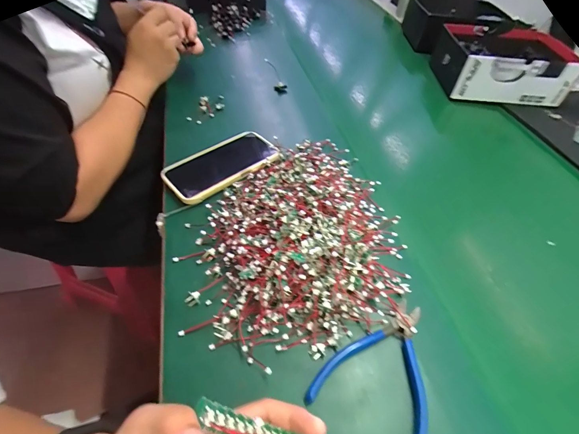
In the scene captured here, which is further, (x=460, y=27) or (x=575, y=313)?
(x=460, y=27)

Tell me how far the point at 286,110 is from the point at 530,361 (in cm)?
102.0

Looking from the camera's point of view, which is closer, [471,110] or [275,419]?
[275,419]

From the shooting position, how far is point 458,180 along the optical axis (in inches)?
31.46

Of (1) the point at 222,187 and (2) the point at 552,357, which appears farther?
(2) the point at 552,357

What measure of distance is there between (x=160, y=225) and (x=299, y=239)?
20.0 cm

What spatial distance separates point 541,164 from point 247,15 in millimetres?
911

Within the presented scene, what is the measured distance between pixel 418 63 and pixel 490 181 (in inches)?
17.17

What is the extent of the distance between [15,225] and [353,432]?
75.2 cm

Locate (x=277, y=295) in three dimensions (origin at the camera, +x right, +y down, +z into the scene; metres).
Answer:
(-0.012, 0.080, 0.322)

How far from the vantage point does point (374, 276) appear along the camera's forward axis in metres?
0.35

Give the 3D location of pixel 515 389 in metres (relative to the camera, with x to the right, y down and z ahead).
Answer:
(0.544, 0.416, 0.764)

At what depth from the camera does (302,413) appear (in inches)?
8.48

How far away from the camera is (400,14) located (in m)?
1.05

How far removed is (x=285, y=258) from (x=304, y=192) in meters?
0.10

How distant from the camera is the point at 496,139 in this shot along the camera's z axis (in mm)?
715

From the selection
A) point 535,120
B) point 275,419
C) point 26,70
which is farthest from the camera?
point 535,120

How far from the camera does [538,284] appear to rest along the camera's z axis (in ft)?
2.37

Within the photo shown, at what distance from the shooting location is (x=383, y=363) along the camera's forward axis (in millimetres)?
314

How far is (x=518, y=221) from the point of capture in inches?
29.63

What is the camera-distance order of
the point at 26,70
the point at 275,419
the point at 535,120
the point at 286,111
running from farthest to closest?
the point at 286,111
the point at 535,120
the point at 26,70
the point at 275,419

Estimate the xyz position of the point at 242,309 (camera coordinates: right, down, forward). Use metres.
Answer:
(-0.050, 0.098, 0.334)

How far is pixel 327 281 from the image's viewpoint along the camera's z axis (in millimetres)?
325
